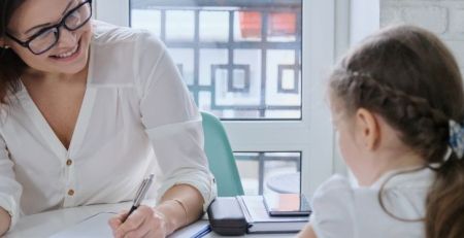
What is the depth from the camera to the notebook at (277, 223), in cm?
159.7
